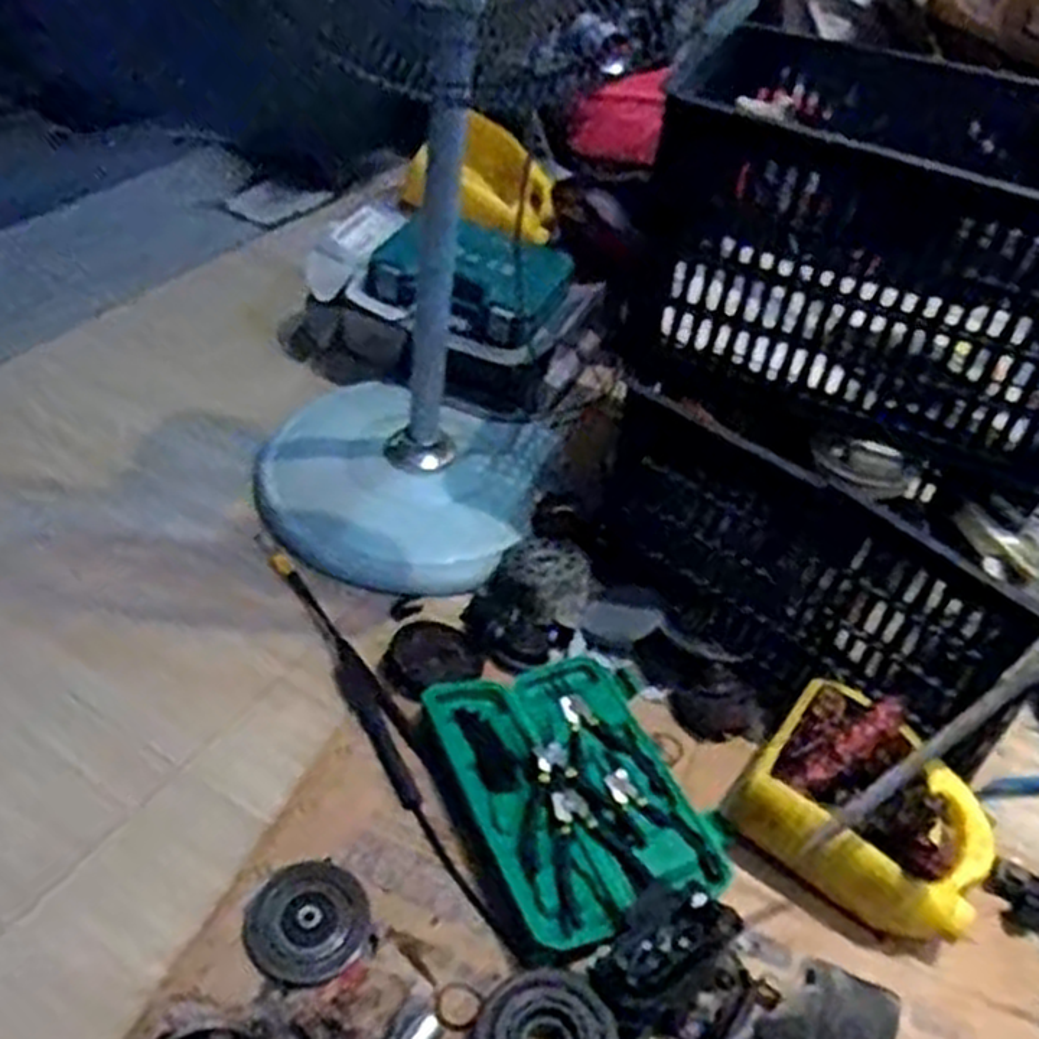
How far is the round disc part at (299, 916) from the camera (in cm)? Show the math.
Edges: (241, 927), (373, 927)
Real size ~ 11.5 cm
Size in the image = 373 - 241 = 132 px
Focal length ~ 1060 px
Depth = focal length * real size / size in the image = 1060 * 11.5 / 132 = 92.3 cm
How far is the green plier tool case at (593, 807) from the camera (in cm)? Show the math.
Edges: (475, 678), (607, 943)
Real size ~ 28.8 cm
Size in the image = sqrt((607 - 475)**2 + (943 - 678)**2) = 296 px
Depth = focal length * real size / size in the image = 1060 * 28.8 / 296 = 103.1 cm
